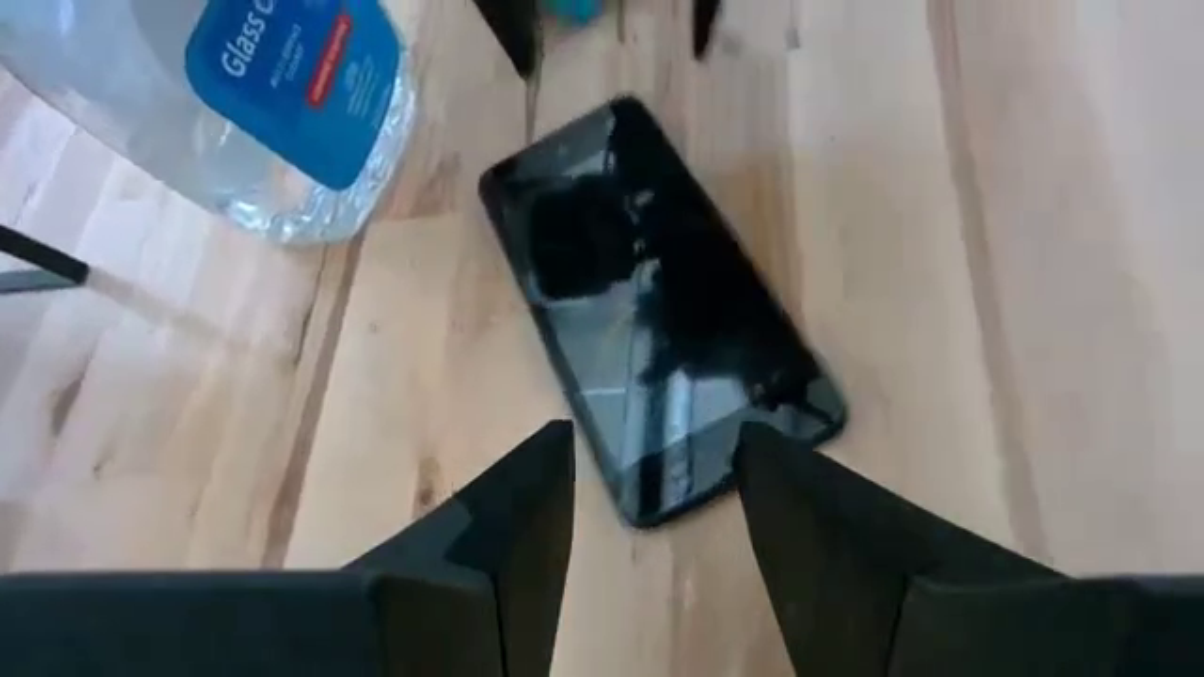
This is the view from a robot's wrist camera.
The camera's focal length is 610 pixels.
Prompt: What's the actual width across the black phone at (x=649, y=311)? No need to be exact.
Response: Maybe 8 centimetres.

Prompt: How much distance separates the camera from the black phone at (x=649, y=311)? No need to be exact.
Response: 21 centimetres from the camera.

